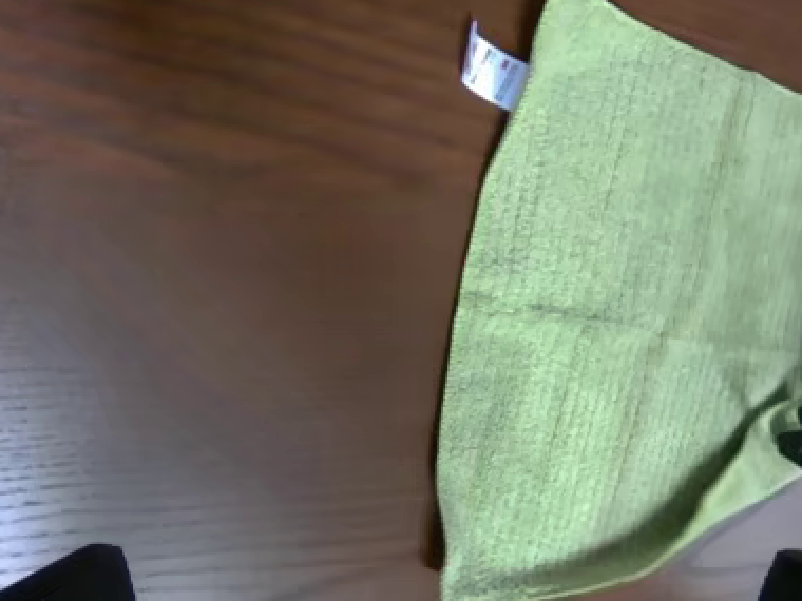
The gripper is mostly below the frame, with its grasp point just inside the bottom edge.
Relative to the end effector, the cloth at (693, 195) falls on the right.
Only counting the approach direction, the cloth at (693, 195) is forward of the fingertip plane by 0.304 metres.
